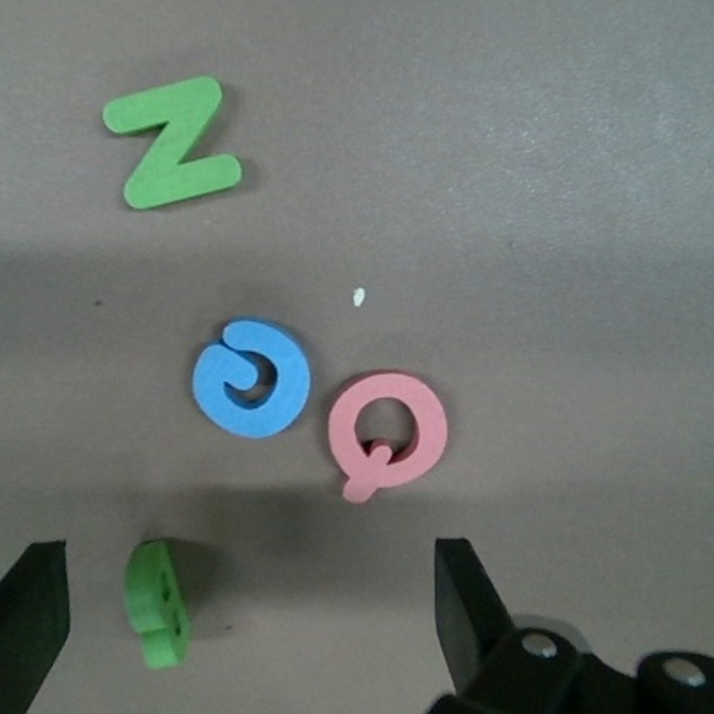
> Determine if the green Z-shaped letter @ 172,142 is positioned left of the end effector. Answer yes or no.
yes
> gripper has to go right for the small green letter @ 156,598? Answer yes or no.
no
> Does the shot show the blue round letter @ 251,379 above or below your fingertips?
above
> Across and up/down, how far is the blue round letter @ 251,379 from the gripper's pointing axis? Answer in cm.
left 0.1, then up 3.8
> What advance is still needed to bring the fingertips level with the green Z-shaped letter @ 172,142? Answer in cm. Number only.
2.6
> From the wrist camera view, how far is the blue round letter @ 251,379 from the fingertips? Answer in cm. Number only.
4.6
